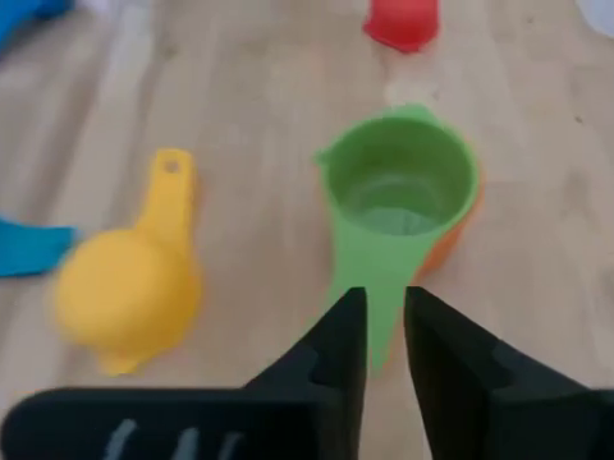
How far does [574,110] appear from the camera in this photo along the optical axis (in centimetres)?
27.3

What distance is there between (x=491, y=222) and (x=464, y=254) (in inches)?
1.10

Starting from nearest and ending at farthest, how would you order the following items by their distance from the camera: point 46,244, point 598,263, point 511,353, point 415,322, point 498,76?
point 511,353
point 415,322
point 598,263
point 46,244
point 498,76

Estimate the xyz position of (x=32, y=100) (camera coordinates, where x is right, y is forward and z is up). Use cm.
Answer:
(-21.8, 35.1, 10.4)

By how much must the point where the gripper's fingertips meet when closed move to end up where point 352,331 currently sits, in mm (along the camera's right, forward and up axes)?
(-11, -30, 0)

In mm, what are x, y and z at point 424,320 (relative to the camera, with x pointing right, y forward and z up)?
(24, 83, -18)

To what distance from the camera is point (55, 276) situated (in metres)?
0.266

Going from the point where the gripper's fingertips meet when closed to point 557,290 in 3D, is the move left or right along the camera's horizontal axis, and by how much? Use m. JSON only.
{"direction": "right", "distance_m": 0.117}

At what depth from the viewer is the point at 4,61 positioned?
38.1 cm

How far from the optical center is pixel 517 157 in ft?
0.856

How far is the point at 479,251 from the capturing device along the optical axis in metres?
0.234

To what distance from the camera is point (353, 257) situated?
0.182m

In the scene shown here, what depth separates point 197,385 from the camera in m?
0.221

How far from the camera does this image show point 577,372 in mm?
194

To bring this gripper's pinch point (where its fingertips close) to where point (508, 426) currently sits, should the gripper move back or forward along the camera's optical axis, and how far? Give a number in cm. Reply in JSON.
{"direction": "back", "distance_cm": 5.7}

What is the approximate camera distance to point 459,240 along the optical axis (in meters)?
0.239

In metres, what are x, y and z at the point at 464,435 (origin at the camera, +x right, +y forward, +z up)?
(0.025, 0.064, -0.033)

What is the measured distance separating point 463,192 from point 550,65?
171mm

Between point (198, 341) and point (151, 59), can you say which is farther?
point (151, 59)

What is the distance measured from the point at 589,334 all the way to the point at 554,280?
32mm

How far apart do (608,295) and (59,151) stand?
0.371 metres

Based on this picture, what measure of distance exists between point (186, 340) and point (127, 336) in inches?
1.28

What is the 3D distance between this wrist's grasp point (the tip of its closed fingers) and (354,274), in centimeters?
7.1

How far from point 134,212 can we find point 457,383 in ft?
0.843

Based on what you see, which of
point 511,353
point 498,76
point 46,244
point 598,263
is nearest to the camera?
point 511,353

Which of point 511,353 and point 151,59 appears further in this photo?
point 151,59
